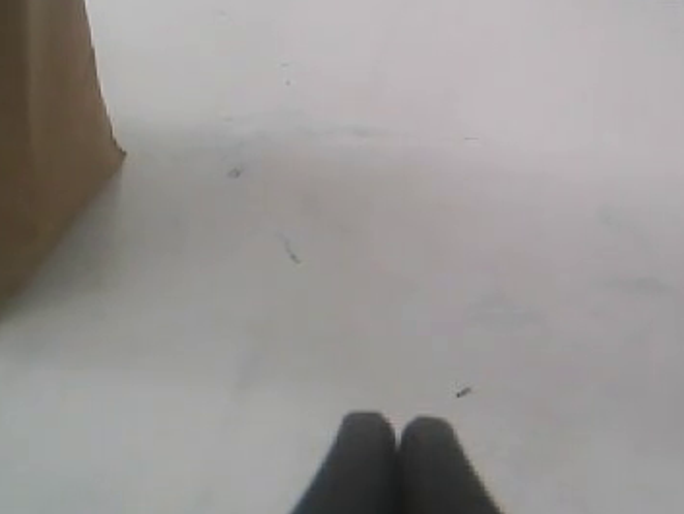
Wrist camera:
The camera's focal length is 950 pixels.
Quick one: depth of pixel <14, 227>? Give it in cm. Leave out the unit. 35.5
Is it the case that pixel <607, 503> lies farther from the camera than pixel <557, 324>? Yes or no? No
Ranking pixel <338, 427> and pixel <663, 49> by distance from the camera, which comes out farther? pixel <663, 49>
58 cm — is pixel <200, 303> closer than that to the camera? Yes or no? Yes
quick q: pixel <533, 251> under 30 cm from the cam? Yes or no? No
